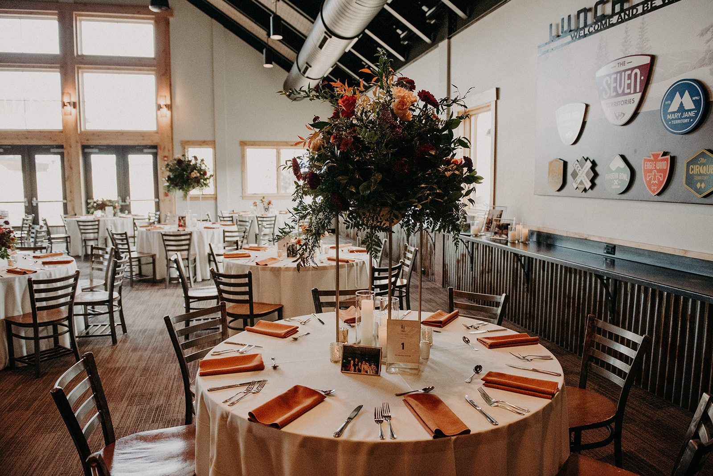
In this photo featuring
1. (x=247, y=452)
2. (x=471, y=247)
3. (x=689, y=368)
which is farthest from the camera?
(x=471, y=247)

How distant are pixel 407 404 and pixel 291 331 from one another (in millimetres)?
896

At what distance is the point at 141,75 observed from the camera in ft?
39.3

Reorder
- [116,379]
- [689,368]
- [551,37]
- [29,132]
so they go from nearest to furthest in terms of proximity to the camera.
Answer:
1. [689,368]
2. [116,379]
3. [551,37]
4. [29,132]

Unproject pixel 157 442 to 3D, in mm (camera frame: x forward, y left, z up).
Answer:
(1938, 839, -863)

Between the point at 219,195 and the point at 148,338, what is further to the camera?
the point at 219,195

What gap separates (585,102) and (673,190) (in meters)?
1.26

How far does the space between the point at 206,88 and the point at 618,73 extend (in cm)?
1061

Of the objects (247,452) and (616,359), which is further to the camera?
(616,359)

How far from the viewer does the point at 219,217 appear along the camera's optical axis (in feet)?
33.4

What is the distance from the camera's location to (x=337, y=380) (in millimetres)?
1800

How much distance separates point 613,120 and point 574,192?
0.79 m

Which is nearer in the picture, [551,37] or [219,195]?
[551,37]

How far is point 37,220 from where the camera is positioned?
38.2 feet

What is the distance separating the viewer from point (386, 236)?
8.00 m

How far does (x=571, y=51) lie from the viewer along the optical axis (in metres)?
4.40

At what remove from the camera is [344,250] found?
513 cm

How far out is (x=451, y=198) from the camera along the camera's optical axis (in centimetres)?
184

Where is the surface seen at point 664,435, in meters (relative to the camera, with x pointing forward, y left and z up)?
(2.77, -1.86, -1.19)

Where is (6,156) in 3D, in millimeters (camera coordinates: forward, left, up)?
(11438, 8710, 2024)

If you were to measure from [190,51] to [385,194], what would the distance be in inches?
474

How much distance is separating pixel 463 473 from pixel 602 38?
13.1 ft

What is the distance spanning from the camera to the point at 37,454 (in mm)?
2680
